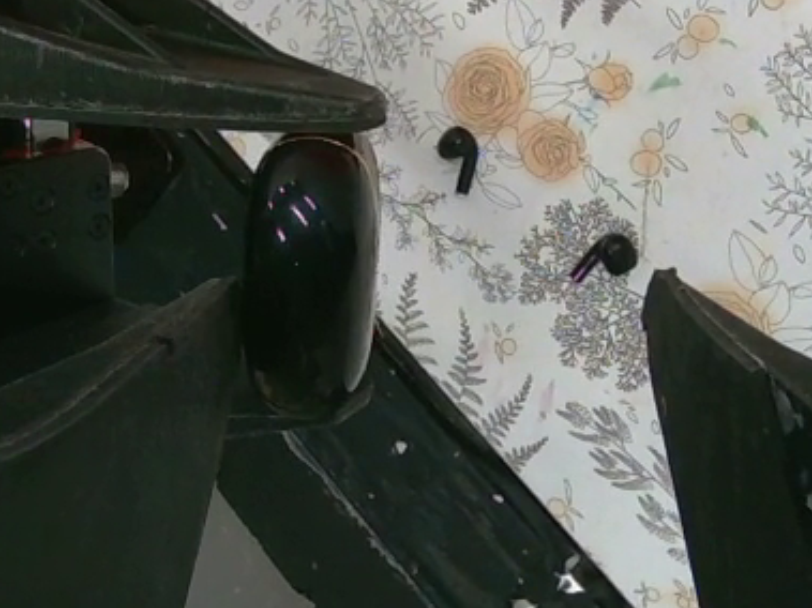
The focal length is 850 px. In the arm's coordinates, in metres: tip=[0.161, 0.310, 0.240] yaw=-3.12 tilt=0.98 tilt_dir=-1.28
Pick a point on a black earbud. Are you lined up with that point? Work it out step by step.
Black earbud: pixel (611, 253)
Going straight down, the gripper lands at: (654, 263)
Error right in the image ≈ -0.016 m
Error up in the image ≈ 0.004 m
Image right, in the arm's axes = (cos(yaw), sin(yaw)) = (cos(-3.12), sin(-3.12)) = (-1.000, -0.022)
Image up, in the arm's axes = (-sin(yaw), cos(yaw)) = (0.022, -1.000)
Move = error right × image right + error up × image up = -0.016 × (-1.000, -0.022) + 0.004 × (0.022, -1.000) = (0.016, -0.004) m
Goal = tip + move = (0.161, 0.310) + (0.016, -0.004) = (0.177, 0.306) m
Distance to move = √(0.016² + (-0.004)²) = 0.016 m
Lined up (within 0.02 m)? 0.016 < 0.02, so yes
